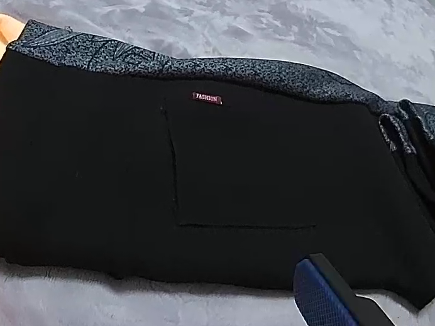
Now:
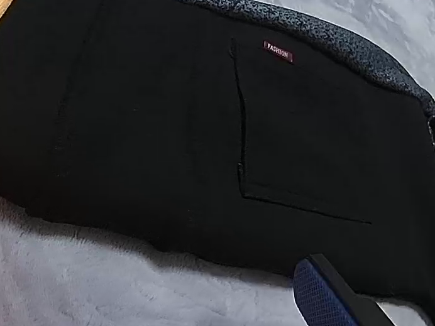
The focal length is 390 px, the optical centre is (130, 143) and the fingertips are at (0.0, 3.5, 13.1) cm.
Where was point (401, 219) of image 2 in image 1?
[353, 216]
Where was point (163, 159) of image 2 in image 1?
[106, 207]
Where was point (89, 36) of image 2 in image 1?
[39, 121]
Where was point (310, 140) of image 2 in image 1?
[243, 167]
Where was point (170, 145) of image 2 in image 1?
[111, 195]
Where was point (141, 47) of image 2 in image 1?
[82, 122]
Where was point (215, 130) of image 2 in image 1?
[150, 177]
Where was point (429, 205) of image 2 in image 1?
[384, 197]
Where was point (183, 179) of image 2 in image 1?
[124, 220]
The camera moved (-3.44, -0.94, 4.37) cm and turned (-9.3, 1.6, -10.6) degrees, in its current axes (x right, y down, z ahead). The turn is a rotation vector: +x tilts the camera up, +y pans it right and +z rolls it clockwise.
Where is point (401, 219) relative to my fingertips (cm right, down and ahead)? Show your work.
Match in image 1: (353, 216)
Lens distortion: too large to triangulate
Depth by eye ≈ 19.9 cm
Right of the camera ≈ 17.1 cm
Down from the camera ≈ 4.8 cm
From the fingertips = (right, down, depth) - fingertips = (17.1, 4.8, 19.9) - (0.0, 3.5, 13.1) = (17.1, 1.3, 6.8) cm
Would the fingertips close on that exact spot? no
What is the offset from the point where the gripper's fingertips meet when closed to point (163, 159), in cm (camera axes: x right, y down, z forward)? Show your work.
Match in image 1: (106, 207)
Lens distortion: small
Corrected for the turn = (106, 207) rotated by (9.3, -1.6, 10.6) degrees = (90, 137)
Disparity in x = 90 - 163 = -73 px
Pixels from centre = 90 - 130 = -40 px
Depth = (focal length × move right - pixels from centre × move ahead) / disparity = (390 × (-3.44) - (-40) × 4.37) / (-73) = (-1341.6 - (-174.8)) / (-73) = -1166.8 / (-73) = 16.0 cm
Right of the camera = (x - centre x) × depth / focal length = (163 - 130) × 16.0 / 390 = 1.4 cm
Down from the camera = (y - centre y) × depth / focal length = (159 - 143) × 16.0 / 390 = 0.7 cm
From the fingertips = (right, down, depth) - fingertips = (1.4, 0.7, 16.0) - (0.0, 3.5, 13.1) = (1.4, -2.8, 2.9) cm
Would the fingertips close on that exact spot? no
